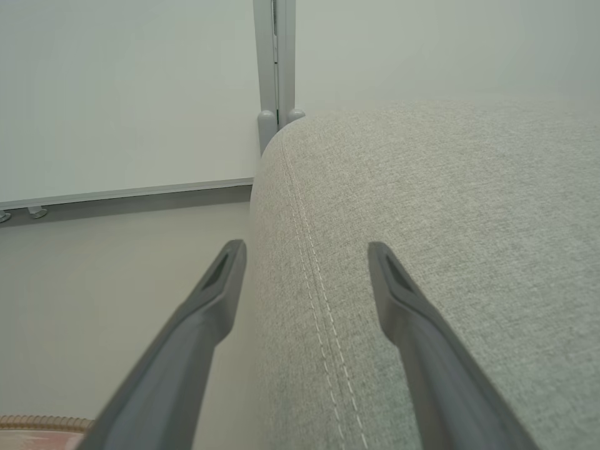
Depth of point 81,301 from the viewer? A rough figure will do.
55 centimetres.

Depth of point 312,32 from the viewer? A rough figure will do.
58 centimetres.

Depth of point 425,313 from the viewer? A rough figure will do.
8 centimetres.

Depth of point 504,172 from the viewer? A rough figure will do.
19 centimetres.

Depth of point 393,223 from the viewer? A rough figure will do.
17 centimetres.

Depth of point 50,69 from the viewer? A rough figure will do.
53 centimetres.

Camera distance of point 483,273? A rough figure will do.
14 centimetres.

